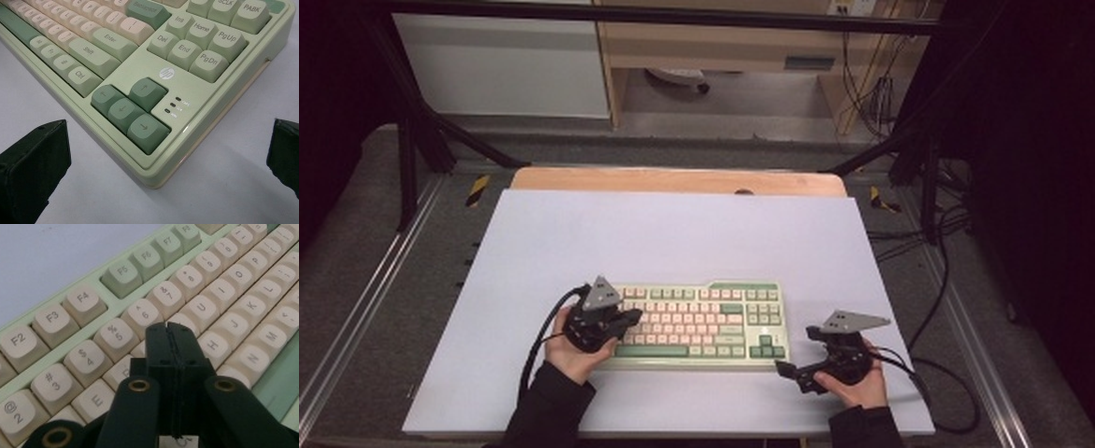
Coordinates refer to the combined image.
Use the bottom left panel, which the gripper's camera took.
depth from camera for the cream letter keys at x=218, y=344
About 143 millimetres.
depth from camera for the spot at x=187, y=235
About 174 millimetres.
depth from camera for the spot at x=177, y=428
About 82 millimetres.
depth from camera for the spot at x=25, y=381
About 123 millimetres.
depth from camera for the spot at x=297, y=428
About 130 millimetres.
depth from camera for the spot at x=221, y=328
About 148 millimetres.
